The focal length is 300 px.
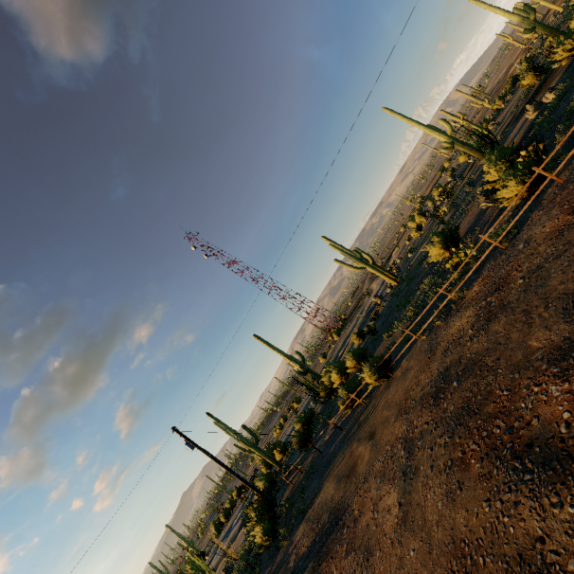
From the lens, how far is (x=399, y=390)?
1272 cm

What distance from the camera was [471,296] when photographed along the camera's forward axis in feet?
37.8

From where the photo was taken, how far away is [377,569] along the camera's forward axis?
22.3ft

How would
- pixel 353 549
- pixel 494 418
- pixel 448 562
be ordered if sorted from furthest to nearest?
pixel 353 549 → pixel 494 418 → pixel 448 562

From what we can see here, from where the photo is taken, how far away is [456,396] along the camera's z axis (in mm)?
7995

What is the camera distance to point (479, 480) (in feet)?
18.1

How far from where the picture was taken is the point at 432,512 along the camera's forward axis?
6.15m

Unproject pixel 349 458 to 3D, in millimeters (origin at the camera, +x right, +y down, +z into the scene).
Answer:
(2855, 7735, 13493)

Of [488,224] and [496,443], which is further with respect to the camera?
[488,224]

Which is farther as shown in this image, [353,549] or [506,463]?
[353,549]

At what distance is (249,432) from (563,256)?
28.4 m

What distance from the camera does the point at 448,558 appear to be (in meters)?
5.15

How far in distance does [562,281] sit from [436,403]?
176 inches

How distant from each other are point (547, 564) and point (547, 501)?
0.73 meters

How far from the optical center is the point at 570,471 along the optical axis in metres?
4.13

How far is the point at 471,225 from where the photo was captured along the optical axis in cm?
1894

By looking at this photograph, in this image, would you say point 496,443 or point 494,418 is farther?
point 494,418

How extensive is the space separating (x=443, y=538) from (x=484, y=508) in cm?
107

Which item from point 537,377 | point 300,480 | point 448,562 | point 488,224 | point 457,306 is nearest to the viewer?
point 448,562

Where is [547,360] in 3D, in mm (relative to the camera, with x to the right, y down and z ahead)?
(4925, 1389, 5706)

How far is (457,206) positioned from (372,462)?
2479cm

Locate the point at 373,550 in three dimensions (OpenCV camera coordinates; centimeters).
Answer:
(216, 653, 739)

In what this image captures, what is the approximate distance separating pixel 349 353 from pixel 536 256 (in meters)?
15.7
